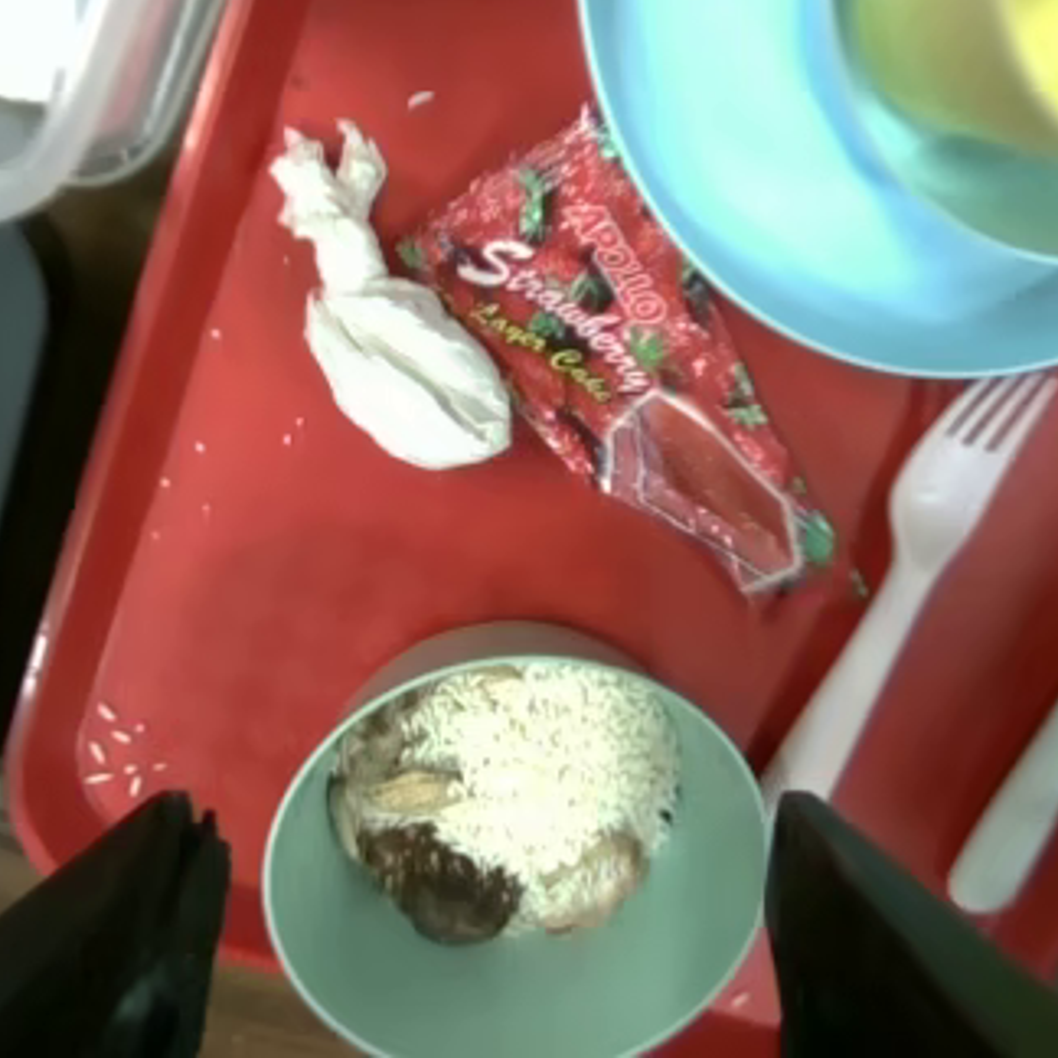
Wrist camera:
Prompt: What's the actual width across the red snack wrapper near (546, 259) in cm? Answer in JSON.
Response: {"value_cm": 5.1}

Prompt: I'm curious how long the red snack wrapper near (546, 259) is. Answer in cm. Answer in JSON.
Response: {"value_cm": 12.5}

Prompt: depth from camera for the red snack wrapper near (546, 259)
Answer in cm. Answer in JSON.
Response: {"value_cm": 25.1}

